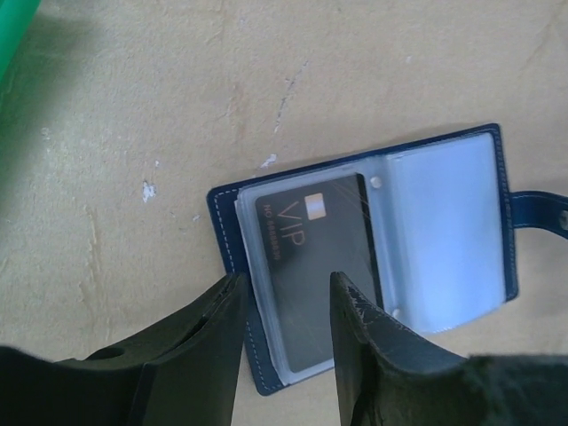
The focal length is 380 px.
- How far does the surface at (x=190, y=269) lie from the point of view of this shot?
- It's 17.4 centimeters away.
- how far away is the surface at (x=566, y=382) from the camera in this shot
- Somewhere near 3.0 centimeters.
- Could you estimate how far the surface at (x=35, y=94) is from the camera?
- Roughly 15.2 centimeters.
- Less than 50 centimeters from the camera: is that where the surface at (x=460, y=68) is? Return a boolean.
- True
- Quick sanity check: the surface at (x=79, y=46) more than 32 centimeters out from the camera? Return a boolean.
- False
